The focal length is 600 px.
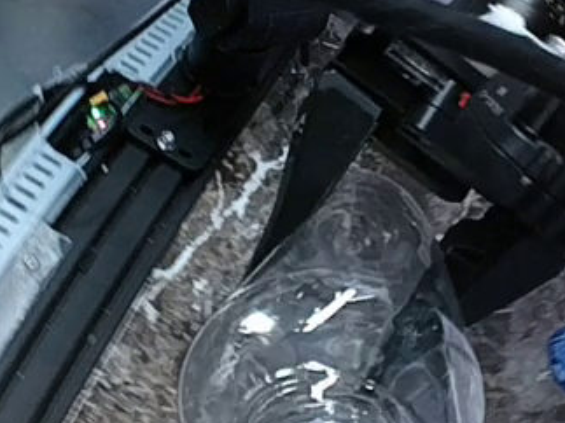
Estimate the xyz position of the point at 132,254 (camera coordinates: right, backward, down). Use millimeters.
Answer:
(-105, -410, 30)

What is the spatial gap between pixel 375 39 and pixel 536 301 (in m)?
0.424

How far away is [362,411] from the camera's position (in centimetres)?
10.4

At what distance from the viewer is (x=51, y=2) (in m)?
0.482

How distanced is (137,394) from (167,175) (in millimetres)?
165

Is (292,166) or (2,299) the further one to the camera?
(2,299)

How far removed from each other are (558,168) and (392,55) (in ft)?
0.297

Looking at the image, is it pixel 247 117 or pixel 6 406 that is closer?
pixel 6 406

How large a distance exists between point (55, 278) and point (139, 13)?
25.7 cm

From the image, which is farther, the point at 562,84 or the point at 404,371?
the point at 404,371

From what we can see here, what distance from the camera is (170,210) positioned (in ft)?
1.430

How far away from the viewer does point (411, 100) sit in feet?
0.582

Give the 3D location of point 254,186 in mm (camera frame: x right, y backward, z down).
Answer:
(-22, -470, -20)

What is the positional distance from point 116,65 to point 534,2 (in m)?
0.373

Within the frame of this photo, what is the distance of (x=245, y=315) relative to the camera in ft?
0.446

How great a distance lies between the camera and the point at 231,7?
0.379 meters

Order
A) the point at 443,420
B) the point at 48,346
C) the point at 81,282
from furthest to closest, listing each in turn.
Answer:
the point at 81,282 > the point at 48,346 > the point at 443,420

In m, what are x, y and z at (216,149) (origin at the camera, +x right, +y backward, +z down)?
(-0.052, -0.467, -0.049)

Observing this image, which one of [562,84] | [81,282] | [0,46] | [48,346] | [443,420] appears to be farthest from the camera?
[0,46]

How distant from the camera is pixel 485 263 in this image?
0.185 meters

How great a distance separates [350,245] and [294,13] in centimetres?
27.3

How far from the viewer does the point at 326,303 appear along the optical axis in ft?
0.432

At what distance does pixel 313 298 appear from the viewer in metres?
0.134
